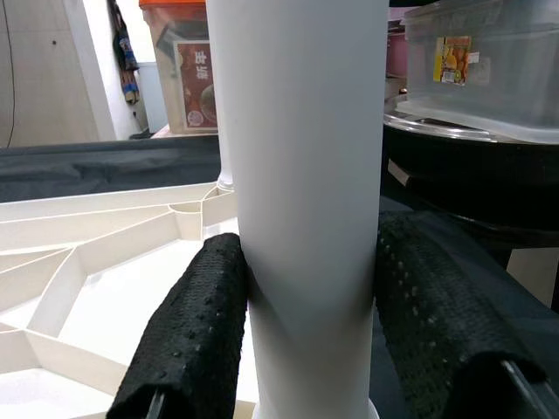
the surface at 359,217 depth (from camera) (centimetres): 7.8
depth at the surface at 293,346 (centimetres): 8.7
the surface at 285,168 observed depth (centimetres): 7.4
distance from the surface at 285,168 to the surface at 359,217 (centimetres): 2.0
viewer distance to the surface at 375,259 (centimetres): 8.3
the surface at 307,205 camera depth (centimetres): 7.6
